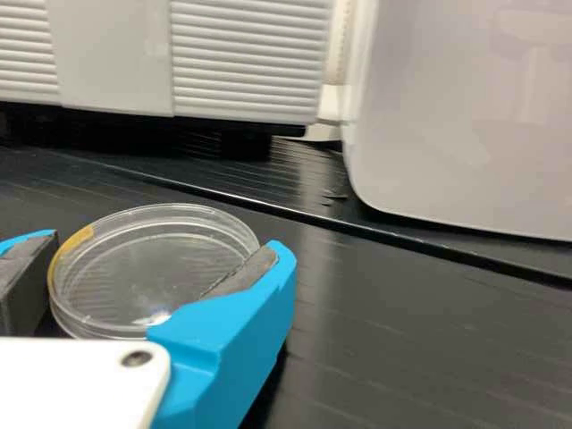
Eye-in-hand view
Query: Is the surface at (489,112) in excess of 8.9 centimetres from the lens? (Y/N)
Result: Y
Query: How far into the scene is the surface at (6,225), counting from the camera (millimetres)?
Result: It's 182 millimetres away.
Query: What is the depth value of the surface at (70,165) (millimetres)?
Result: 232 millimetres or so.
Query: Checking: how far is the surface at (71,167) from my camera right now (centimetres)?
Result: Roughly 23.1 centimetres from the viewpoint.
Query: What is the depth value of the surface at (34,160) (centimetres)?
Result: I'd estimate 23.3 centimetres.
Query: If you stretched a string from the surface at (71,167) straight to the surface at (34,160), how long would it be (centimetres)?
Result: That's roughly 2.3 centimetres.
